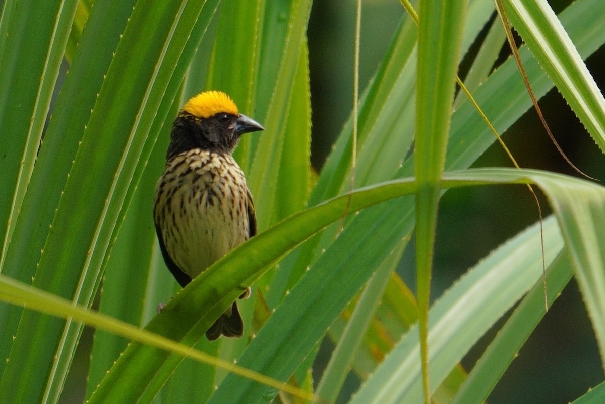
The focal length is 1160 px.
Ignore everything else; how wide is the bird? Probably around 5.2 centimeters.
